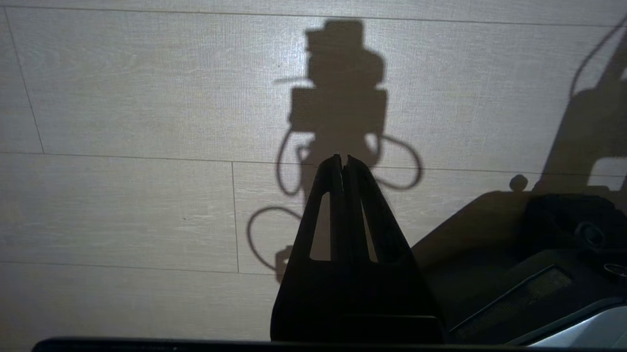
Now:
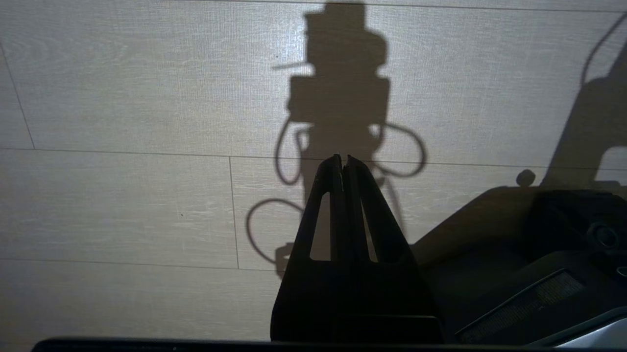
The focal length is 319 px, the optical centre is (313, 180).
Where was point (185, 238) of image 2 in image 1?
[187, 242]
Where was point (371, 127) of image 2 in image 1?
[368, 138]
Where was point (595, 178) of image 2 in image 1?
[587, 183]
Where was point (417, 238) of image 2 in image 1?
[414, 242]
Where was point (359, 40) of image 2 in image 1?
[357, 51]
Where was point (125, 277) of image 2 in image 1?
[126, 281]
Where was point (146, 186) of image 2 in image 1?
[150, 190]
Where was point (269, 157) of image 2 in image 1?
[270, 162]
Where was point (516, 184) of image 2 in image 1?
[509, 188]
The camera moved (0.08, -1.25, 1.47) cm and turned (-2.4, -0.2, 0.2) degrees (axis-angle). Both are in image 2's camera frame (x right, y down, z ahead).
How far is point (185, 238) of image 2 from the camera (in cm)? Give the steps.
Same point in image 1: (187, 242)
Lens distortion: small
Corrected for the turn = (187, 242) rotated by (2.4, 0.2, -0.2) degrees = (189, 229)
Parallax in y = 229 - 238 = -9 px, too small to triangulate
Depth by eye ≈ 50.6 cm
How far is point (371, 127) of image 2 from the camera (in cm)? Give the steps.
Same point in image 1: (368, 138)
Lens distortion: small
Corrected for the turn = (368, 138) rotated by (2.4, 0.2, -0.2) degrees = (369, 124)
Parallax in y = 124 - 127 = -3 px, too small to triangulate
Depth by eye ≈ 43.0 cm
